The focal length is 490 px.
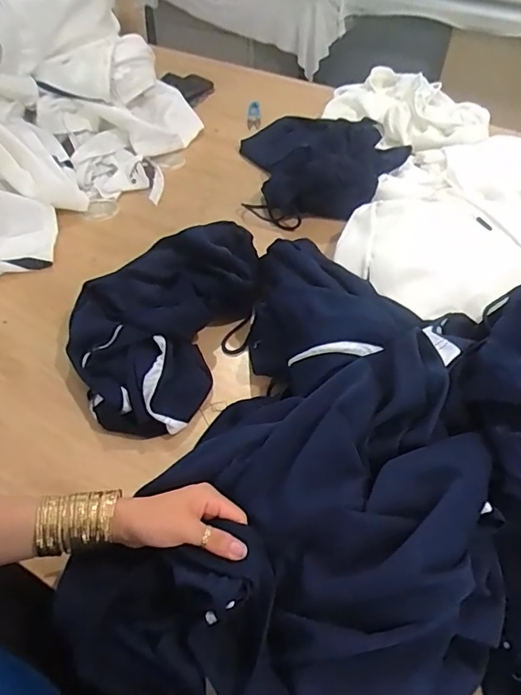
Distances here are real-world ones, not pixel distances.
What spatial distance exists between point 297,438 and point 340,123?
701 mm

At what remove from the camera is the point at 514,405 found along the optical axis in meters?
0.441

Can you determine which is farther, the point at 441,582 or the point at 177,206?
the point at 177,206

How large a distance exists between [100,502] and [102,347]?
0.729 feet

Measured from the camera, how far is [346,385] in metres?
0.490

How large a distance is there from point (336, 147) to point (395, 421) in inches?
22.56

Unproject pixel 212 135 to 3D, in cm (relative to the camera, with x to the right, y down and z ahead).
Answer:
(-10.3, -45.7, 105.9)

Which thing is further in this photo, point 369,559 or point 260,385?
point 260,385

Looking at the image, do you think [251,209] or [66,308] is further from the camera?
[251,209]

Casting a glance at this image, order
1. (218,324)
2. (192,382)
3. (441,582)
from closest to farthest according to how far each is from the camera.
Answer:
(441,582) → (192,382) → (218,324)

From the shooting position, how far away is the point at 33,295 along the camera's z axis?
734 millimetres

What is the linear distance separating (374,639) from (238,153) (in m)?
0.896

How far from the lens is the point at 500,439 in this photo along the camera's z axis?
431 millimetres

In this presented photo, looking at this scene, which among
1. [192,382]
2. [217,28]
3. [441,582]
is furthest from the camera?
[217,28]

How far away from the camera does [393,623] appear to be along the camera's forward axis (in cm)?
38.6

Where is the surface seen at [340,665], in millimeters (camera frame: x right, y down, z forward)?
(64, 255, 394)

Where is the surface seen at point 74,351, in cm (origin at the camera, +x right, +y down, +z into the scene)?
(-23.2, 0.5, 61.5)

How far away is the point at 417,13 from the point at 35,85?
1.407 m

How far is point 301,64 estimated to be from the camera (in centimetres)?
184.5

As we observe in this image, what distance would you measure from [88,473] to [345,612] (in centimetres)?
31.0

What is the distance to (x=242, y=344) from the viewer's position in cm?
67.5

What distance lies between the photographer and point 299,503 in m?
0.453

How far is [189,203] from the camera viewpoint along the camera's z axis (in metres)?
0.918
